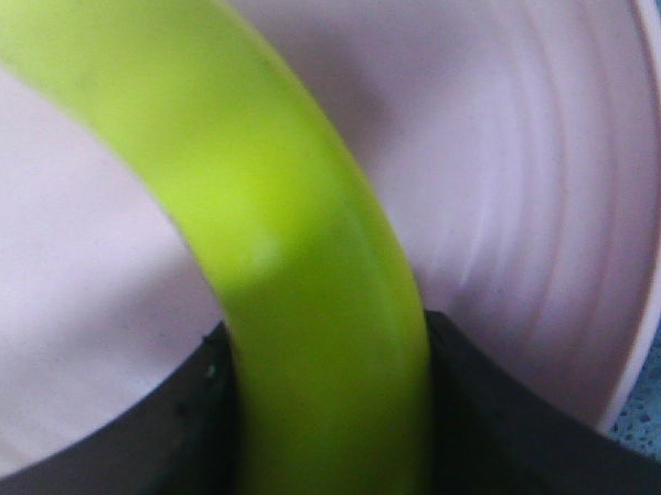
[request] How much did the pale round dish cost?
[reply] Can't tell from the photo.
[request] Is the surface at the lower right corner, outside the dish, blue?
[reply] Yes, it is.
[request] From the camera, how far is the banana near (287, 236)? Report lengths in metres. Digits only.
[reply] 0.091
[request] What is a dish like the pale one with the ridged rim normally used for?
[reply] Holding or serving food.
[request] Could you check if the plate near (530, 203) is closer to the camera than 0.26 metres?
[reply] Yes
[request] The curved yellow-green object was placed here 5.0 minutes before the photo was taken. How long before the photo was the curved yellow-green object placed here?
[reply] 5.0 minutes
[request] Tell me the distance between the plate near (530, 203) and the banana near (287, 236). Report lengths in metres. Digits only.
[reply] 0.063
